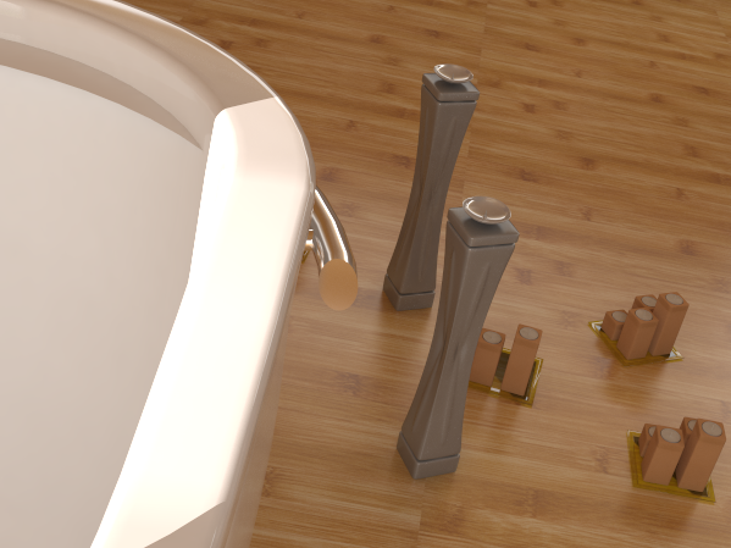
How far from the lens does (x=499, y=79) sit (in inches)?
120

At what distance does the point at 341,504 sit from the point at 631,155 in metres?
1.50

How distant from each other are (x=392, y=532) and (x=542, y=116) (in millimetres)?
1578

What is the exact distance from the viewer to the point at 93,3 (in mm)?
1301

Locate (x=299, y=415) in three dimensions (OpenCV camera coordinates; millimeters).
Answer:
(-107, 233, 1790)

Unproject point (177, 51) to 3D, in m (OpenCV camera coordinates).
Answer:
(-0.21, -0.25, 1.23)

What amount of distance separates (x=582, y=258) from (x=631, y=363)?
360 mm

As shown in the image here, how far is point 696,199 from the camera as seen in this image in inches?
104

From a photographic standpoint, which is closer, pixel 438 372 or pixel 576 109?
pixel 438 372

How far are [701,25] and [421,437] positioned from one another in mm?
2578

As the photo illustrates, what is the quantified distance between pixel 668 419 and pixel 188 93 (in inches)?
44.5

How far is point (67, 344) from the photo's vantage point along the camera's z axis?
142 cm

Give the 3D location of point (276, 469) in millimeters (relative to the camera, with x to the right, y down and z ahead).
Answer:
(-137, 302, 1683)

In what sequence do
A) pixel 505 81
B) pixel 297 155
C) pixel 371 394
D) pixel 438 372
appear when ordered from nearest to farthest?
pixel 297 155 < pixel 438 372 < pixel 371 394 < pixel 505 81

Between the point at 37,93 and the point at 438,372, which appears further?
the point at 438,372

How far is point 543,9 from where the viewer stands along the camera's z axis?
3585 millimetres

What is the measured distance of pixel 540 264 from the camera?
2279mm

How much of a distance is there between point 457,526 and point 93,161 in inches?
29.9

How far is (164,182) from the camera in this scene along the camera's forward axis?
1256 mm

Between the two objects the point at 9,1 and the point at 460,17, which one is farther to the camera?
the point at 460,17

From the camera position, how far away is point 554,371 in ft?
6.50

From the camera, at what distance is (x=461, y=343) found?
159 centimetres

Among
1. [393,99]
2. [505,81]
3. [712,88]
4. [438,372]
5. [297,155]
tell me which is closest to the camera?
[297,155]
